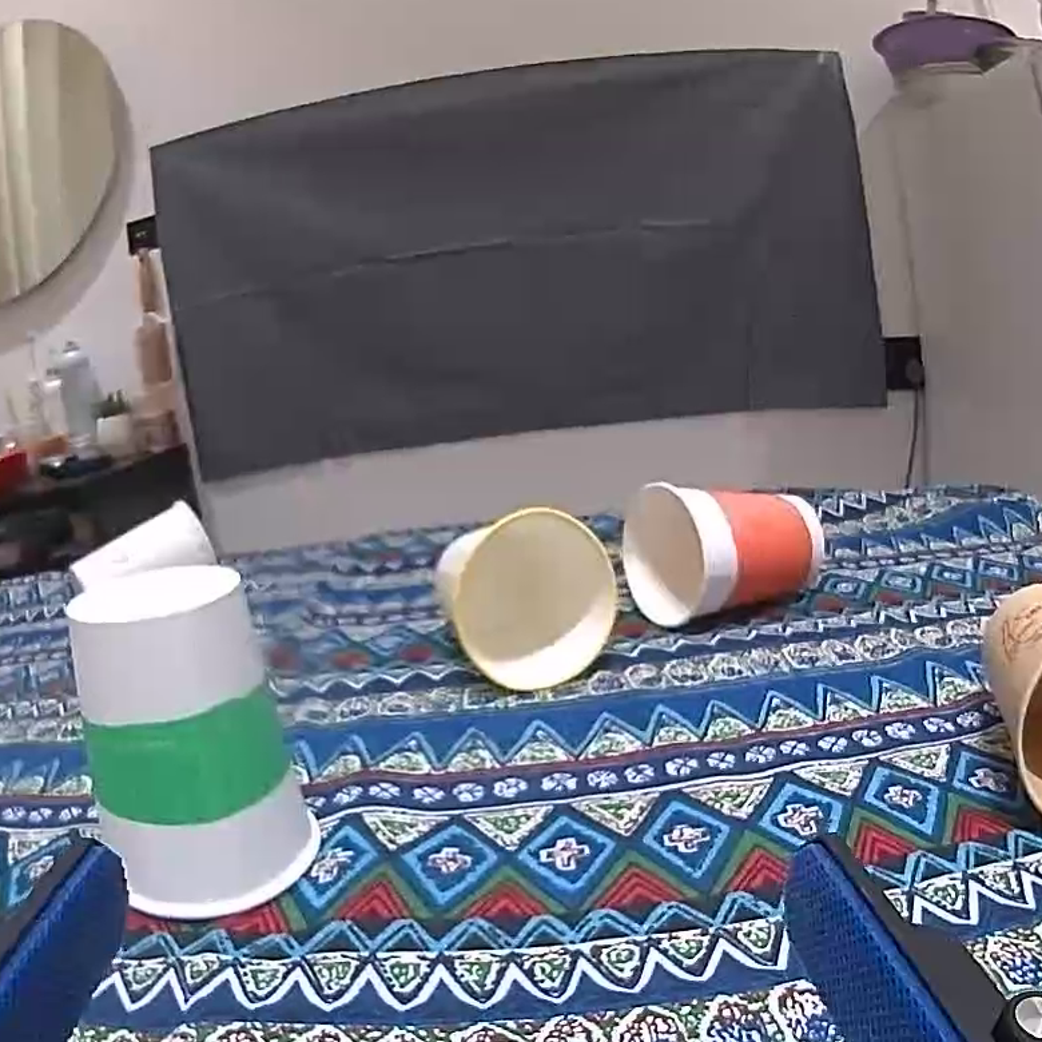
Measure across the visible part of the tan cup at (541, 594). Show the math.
Actual span ≈ 7.4 cm
Opposite edges: (457, 634), (609, 564)
Span in the image = √((609 - 457)² + (634 - 564)²) = 167 px
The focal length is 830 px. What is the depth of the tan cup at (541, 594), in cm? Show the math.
Depth = focal length · actual span / span in the image = 830 · 7.4 / 167 = 36.8 cm
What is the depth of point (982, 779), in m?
0.227
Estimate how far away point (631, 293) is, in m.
1.180
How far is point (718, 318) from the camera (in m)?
1.173
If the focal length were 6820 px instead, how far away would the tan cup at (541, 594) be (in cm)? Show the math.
Depth = focal length · actual span / span in the image = 6820 · 7.4 / 167 = 302.2 cm
